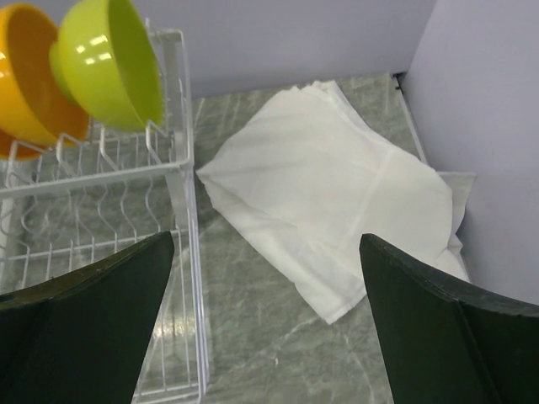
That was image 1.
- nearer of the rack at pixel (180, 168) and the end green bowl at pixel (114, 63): the end green bowl
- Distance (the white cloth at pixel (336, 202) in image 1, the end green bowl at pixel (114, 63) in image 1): 32 cm
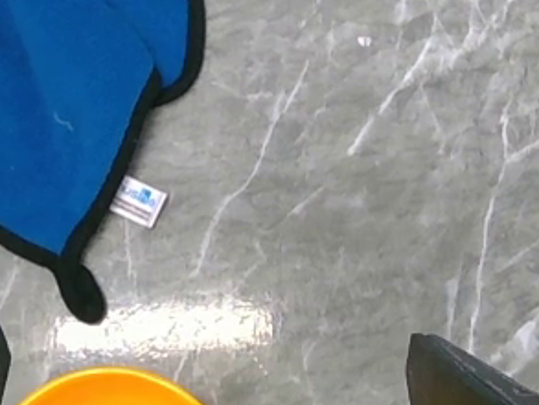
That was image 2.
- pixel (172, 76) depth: 39 cm
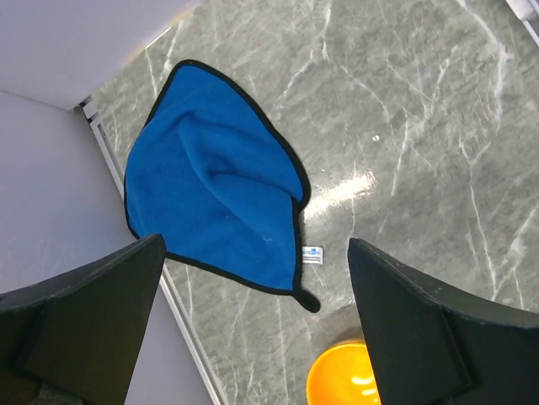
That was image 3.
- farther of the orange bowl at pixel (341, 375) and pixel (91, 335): the orange bowl at pixel (341, 375)
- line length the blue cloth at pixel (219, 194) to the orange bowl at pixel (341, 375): 25 cm
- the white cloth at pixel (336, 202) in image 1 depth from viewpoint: 46 cm
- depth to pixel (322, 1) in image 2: 42 cm
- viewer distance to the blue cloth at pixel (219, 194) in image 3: 39 cm
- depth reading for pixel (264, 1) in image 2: 41 cm
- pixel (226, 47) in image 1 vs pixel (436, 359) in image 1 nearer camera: pixel (436, 359) in image 1
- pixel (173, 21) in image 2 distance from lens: 40 cm
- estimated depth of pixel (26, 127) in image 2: 38 cm
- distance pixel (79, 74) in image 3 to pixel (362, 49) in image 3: 39 cm
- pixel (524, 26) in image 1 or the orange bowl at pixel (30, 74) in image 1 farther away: pixel (524, 26) in image 1
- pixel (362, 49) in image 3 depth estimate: 37 cm
